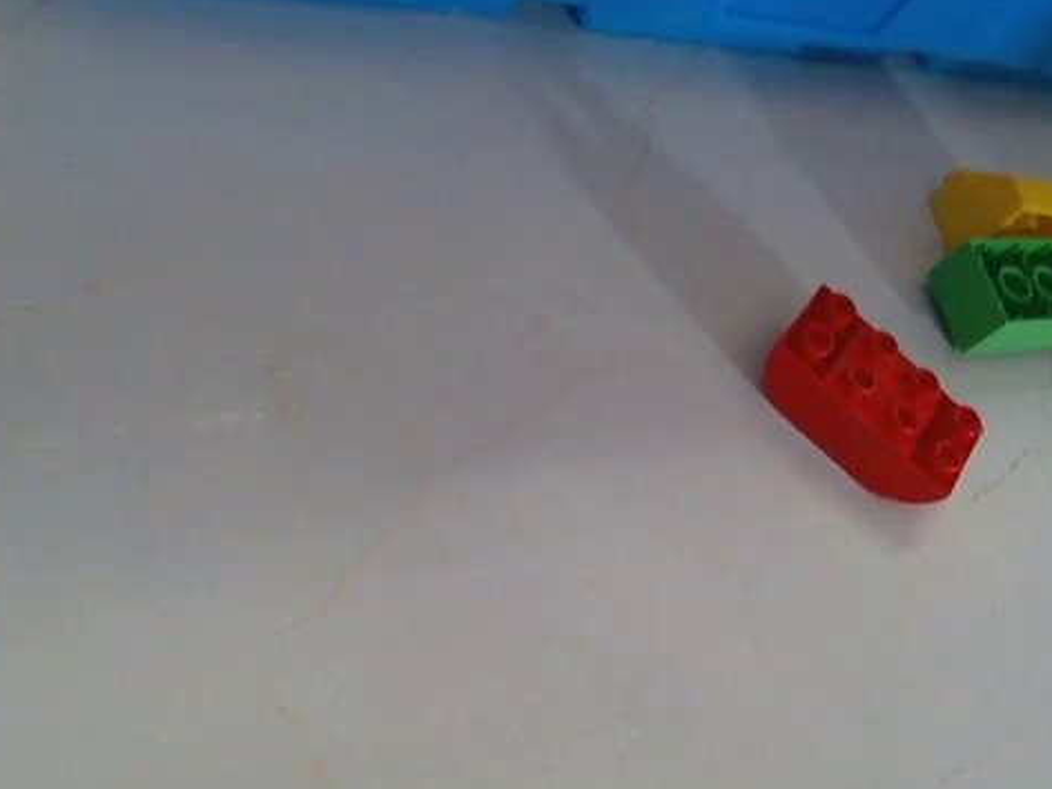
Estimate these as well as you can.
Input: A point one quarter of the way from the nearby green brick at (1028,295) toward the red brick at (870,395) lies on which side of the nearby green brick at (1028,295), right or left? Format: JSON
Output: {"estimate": "left"}
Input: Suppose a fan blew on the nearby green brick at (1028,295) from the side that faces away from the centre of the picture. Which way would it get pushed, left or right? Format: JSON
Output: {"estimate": "left"}
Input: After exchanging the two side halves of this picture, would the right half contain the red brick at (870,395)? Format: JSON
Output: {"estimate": "no"}
